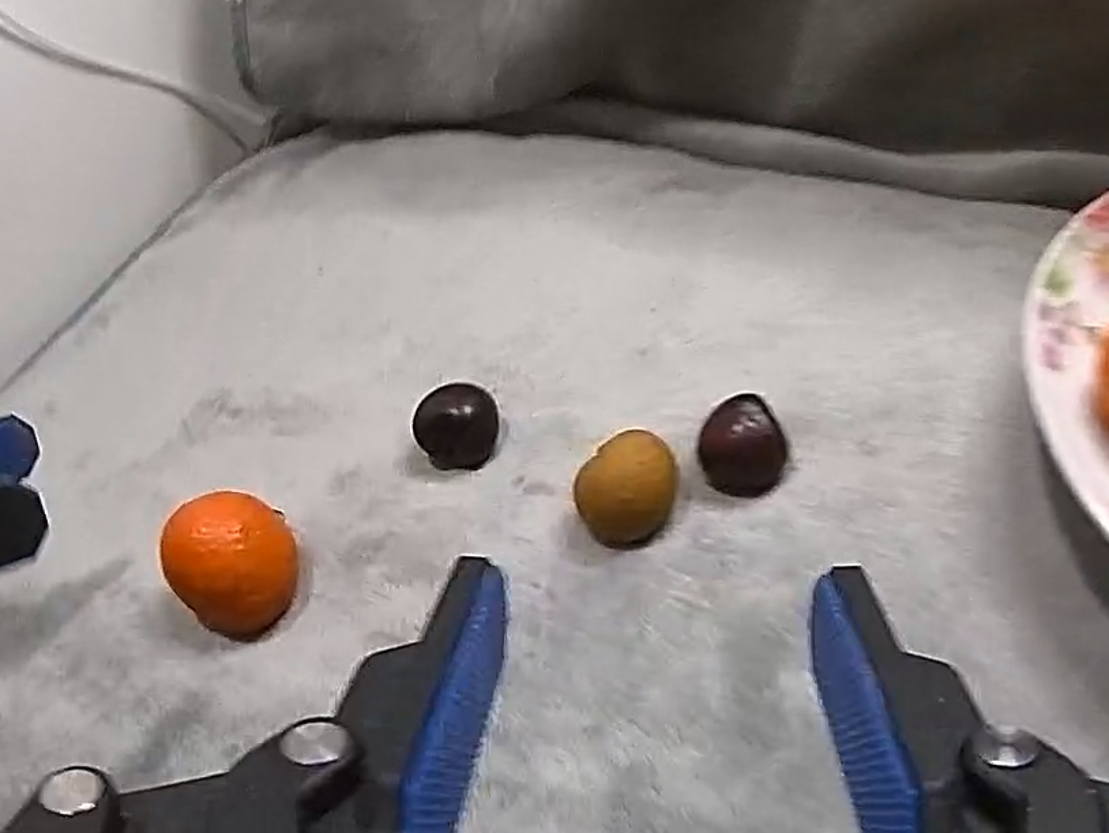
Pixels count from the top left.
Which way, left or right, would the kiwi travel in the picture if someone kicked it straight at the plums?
left
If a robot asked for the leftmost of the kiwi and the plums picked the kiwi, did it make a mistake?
yes
